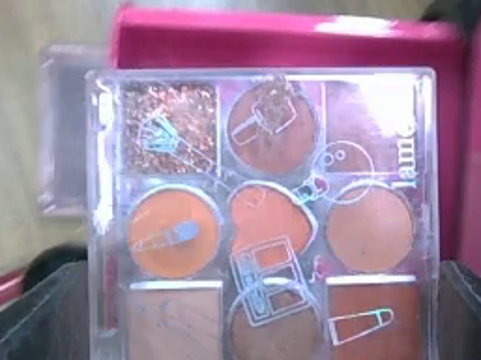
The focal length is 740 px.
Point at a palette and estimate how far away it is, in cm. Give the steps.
Position in the image: (264, 209)
Opposite edges: (93, 233), (437, 231)
Size in the image = √((437 − 93)² + (233 − 231)²) = 344 px
Real size ≈ 6.9 cm
Depth = focal length × real size ÷ size in the image = 740 × 6.9 ÷ 344 = 14.8 cm
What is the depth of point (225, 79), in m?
0.15
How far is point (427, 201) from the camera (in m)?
0.15
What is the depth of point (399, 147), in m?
0.15
